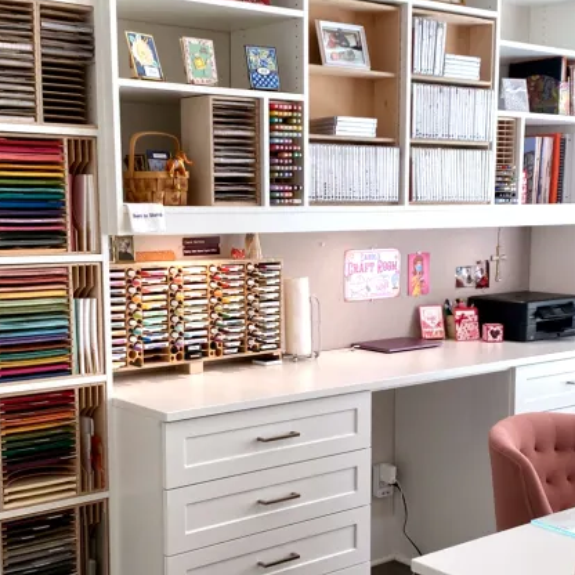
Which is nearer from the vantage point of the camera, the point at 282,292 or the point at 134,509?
the point at 134,509

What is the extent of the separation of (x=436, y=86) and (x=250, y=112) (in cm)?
83

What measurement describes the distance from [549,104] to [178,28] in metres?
1.66

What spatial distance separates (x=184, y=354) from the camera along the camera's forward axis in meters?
3.39

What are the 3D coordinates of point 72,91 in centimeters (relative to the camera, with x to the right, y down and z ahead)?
(-61, -55, 300)

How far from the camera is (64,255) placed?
9.72 ft

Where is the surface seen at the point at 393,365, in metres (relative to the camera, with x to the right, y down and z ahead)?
(0.37, 0.27, 3.61)

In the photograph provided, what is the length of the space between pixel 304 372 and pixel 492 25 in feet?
4.95

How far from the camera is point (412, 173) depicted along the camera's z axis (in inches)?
147

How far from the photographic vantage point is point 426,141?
12.3 feet

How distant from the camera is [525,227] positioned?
4715 mm

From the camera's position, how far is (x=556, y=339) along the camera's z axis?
4277 millimetres

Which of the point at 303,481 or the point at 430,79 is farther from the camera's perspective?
the point at 430,79

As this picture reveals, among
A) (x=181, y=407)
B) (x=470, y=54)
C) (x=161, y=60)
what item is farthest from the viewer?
(x=470, y=54)

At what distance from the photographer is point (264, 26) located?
3455 millimetres

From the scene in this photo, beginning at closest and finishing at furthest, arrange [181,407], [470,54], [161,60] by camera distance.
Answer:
[181,407], [161,60], [470,54]

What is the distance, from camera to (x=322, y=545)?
3241mm

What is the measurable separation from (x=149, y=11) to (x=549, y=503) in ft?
6.19

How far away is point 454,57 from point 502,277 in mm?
1179

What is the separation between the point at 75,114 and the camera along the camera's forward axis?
9.84ft

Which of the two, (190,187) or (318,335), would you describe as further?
(318,335)

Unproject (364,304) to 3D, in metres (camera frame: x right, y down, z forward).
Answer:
(0.30, 0.07, 4.08)

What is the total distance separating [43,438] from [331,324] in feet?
4.42
